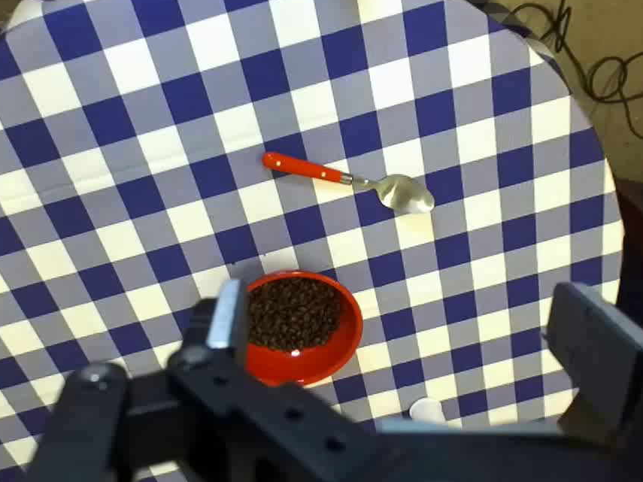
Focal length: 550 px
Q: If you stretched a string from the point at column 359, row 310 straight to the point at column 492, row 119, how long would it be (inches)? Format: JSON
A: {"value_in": 9.9}
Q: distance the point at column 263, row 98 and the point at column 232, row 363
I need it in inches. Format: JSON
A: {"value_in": 18.7}
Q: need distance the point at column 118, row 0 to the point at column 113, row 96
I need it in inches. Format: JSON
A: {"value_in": 3.5}
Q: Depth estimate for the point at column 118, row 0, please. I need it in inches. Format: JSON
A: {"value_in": 19.4}
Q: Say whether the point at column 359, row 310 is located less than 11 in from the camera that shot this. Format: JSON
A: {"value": false}
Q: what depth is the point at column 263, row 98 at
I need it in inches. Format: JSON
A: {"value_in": 21.7}
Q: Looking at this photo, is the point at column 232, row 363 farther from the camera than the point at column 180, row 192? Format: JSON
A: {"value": false}
